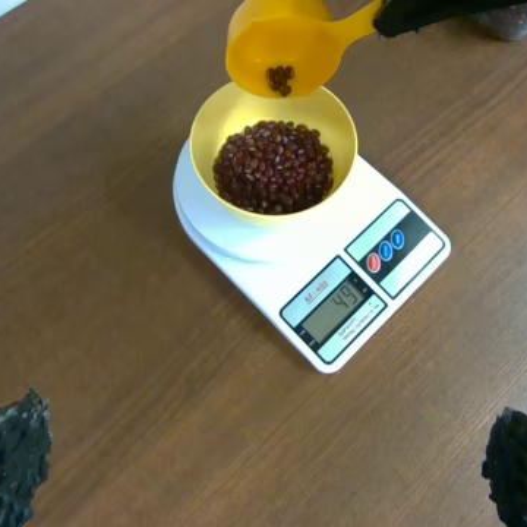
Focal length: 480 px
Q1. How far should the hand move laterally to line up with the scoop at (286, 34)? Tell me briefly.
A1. Maybe 0.5 centimetres to the right.

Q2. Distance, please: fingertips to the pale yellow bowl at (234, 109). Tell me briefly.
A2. Something like 32.0 centimetres.

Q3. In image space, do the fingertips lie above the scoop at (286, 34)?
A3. No.

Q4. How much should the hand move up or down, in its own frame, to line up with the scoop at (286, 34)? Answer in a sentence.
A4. In the tool frame, the vertical correction needed to align with the scoop at (286, 34) is 7.1 centimetres up.

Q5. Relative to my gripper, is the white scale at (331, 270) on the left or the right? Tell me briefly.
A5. Right.

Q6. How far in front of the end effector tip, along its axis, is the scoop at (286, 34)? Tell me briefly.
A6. Looks like 21.0 centimetres.

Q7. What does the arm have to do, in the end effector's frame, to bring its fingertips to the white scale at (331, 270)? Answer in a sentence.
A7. It's 4.3 centimetres to the right, 9.7 centimetres down and 26.3 centimetres forward.

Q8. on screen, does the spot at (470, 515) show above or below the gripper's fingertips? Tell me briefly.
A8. In the picture, the spot at (470, 515) is below the gripper's fingertips.

